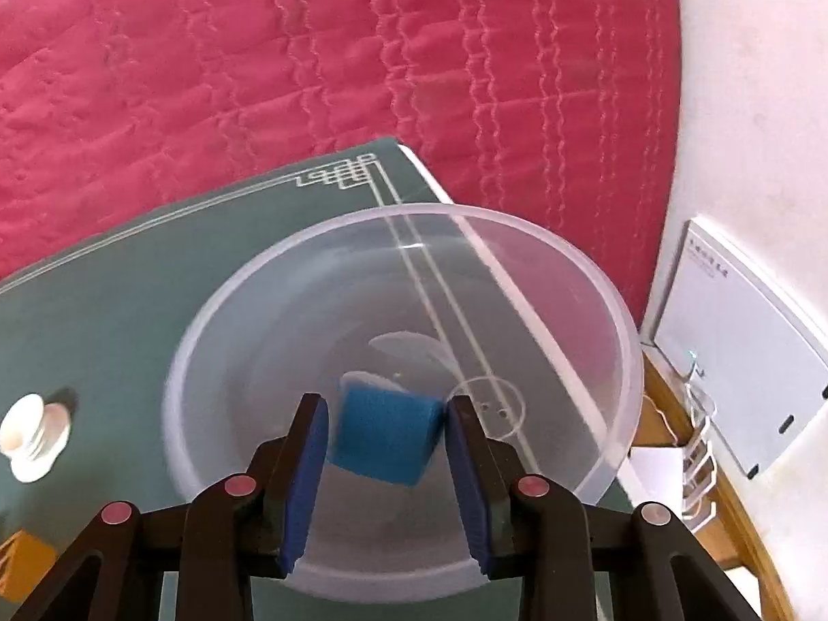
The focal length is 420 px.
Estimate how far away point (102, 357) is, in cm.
26.4
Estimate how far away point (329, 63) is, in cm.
41.2
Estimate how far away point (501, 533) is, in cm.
6.8
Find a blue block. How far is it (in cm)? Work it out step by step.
Pixel: (387, 432)
Opposite edges: (339, 421), (434, 446)
Apparent size = √((434 − 339)² + (446 − 421)²) = 98 px
True size ≈ 2.9 cm
Distance = focal length × true size / apparent size = 420 × 2.9 / 98 = 12.4 cm
